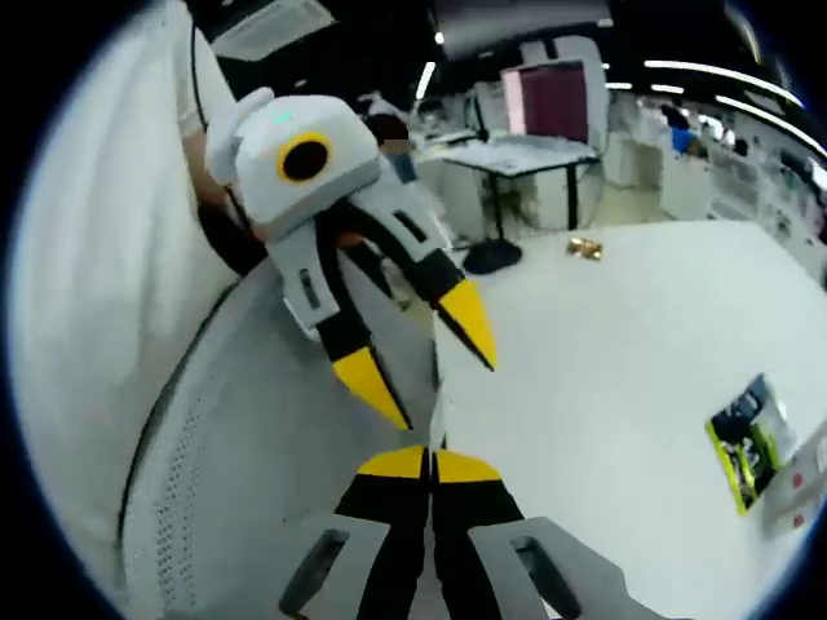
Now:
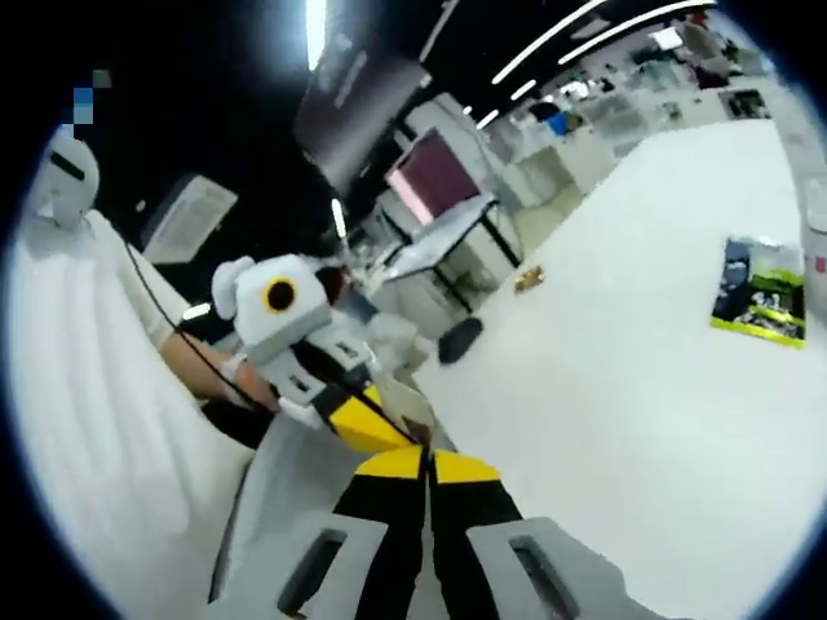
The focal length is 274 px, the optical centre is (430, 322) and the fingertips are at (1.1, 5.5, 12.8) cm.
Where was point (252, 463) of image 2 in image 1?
[234, 290]
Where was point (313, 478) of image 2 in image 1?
[286, 336]
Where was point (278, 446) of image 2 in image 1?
[263, 285]
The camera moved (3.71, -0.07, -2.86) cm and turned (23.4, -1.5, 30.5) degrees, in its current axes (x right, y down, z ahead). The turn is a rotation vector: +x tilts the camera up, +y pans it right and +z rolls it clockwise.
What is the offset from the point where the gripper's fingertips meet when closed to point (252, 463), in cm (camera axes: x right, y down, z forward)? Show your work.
In image 1: (234, 290)
Lens distortion: too large to triangulate
Depth by eye ~ 17.5 cm
Right of the camera ~ -15.3 cm
Down from the camera ~ 12.0 cm
From the fingertips = (right, down, depth) - fingertips = (-15.3, 12.0, 17.5) - (1.1, 5.5, 12.8) = (-16.4, 6.5, 4.7) cm
Between the fingers? no
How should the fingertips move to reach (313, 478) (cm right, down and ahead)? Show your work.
In image 1: (286, 336)
Lens distortion: too large to triangulate
Depth by eye ~ 19.3 cm
Right of the camera ~ -10.2 cm
Down from the camera ~ 13.5 cm
From the fingertips = (right, down, depth) - fingertips = (-10.2, 13.5, 19.3) - (1.1, 5.5, 12.8) = (-11.3, 8.0, 6.5) cm
Between the fingers? no
